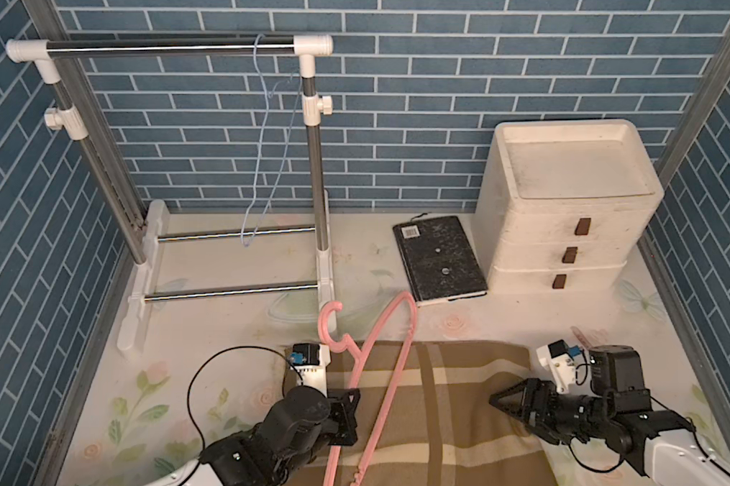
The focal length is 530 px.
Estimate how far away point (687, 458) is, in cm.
56.6
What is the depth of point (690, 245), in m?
1.107
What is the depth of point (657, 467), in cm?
59.6
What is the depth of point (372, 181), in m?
1.208
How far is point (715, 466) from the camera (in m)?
0.545
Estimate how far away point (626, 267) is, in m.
1.051
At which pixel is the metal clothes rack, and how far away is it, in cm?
(146, 233), 114.2 cm
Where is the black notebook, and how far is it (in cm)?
(441, 262), 111.2 cm
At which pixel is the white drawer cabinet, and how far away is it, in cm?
(559, 205), 90.7 cm
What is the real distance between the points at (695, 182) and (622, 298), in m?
0.280
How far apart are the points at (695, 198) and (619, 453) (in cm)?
67.7
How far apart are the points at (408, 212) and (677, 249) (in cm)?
59.5
